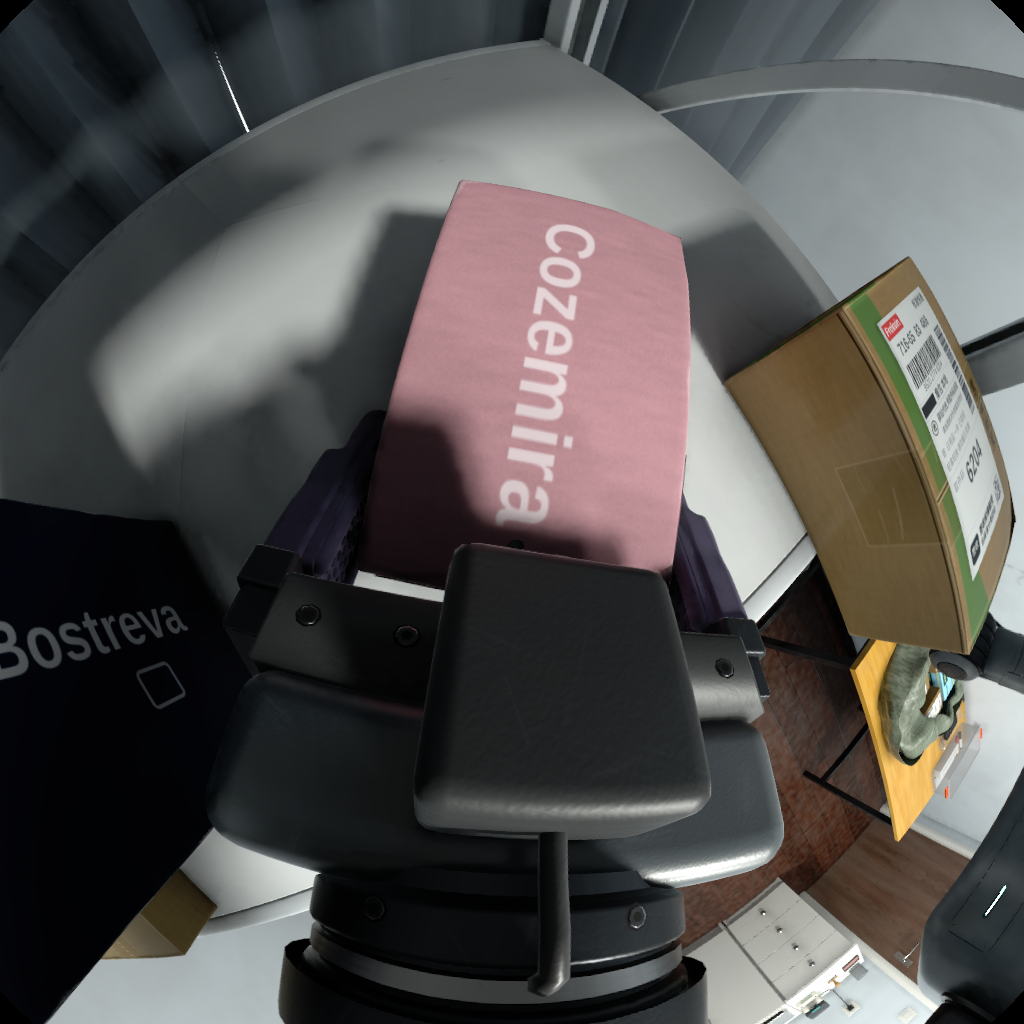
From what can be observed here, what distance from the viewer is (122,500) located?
0.166 meters

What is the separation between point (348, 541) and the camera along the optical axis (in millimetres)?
114

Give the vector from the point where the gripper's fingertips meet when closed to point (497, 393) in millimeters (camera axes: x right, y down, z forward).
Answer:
(-6, -15, -46)

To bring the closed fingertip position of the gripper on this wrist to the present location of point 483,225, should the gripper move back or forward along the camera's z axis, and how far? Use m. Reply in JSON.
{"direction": "back", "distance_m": 0.042}

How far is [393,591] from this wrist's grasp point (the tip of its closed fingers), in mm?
79

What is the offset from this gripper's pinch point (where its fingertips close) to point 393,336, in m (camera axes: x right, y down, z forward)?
(-0.060, -0.069, 0.032)

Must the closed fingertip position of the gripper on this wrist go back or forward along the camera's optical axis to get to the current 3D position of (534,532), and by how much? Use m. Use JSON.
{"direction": "back", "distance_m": 0.048}

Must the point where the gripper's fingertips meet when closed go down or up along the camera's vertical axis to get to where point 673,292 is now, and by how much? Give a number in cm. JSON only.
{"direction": "up", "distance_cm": 5.6}

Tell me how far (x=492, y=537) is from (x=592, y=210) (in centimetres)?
11.9

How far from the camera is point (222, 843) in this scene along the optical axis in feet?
0.503

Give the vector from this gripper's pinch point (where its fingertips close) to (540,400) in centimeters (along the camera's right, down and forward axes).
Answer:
(0.5, -1.3, -4.5)

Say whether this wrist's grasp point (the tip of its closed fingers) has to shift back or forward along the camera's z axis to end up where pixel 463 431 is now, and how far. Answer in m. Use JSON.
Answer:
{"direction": "back", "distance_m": 0.048}

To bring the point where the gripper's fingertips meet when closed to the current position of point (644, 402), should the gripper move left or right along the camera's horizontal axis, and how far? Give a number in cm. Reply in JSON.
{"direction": "right", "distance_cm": 3.6}

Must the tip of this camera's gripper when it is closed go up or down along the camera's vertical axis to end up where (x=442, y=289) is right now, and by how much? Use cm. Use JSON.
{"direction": "up", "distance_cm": 4.9}

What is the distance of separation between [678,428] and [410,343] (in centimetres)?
8.1

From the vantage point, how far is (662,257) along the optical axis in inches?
4.85

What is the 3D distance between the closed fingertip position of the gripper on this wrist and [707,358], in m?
0.136

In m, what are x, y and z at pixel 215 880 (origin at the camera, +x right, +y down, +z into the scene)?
(-0.191, 0.237, 0.148)

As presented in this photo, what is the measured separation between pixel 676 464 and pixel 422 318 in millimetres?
84

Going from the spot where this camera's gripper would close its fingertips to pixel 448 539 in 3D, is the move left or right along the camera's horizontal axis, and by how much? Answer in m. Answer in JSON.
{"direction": "left", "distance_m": 0.018}
